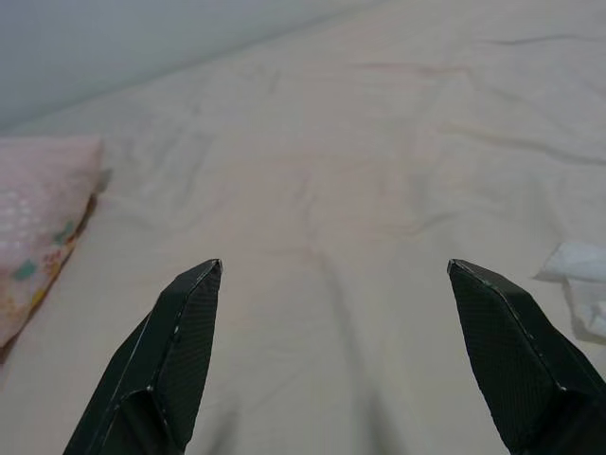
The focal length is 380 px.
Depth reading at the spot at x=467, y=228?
0.286 m
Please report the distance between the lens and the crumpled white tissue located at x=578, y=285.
0.226 m
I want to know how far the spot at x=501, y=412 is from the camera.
0.083 m
